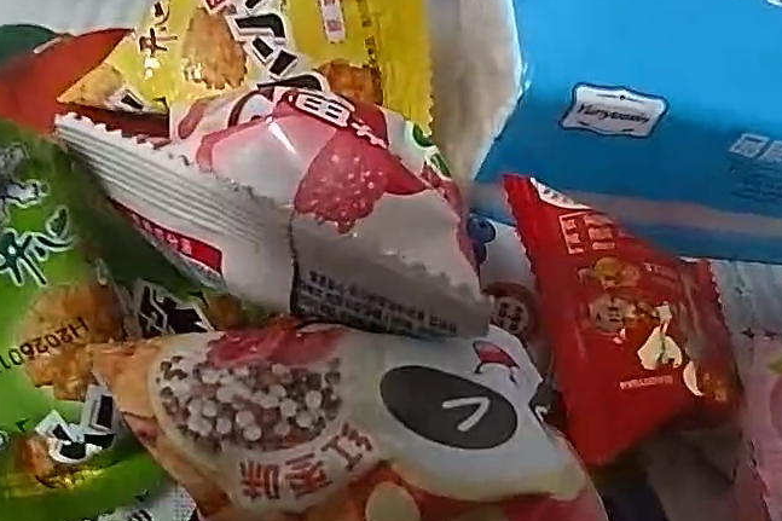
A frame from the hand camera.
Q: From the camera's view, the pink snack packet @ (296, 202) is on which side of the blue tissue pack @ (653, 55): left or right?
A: left
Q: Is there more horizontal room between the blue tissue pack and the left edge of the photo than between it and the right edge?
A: yes
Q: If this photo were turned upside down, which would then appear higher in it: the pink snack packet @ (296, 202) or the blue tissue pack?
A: the pink snack packet
